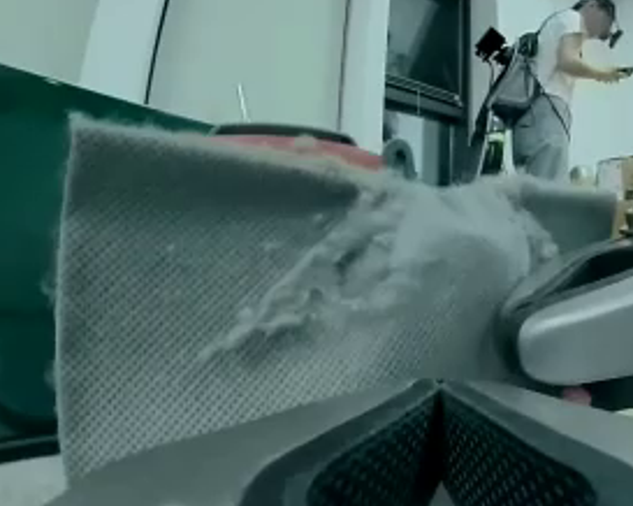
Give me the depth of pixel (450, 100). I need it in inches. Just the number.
72.2
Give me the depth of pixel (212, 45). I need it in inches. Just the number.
51.3
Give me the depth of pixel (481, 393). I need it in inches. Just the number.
3.6
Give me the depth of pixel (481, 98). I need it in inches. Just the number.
69.6
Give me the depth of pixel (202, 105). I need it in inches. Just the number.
52.3
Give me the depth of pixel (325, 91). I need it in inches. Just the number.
58.7
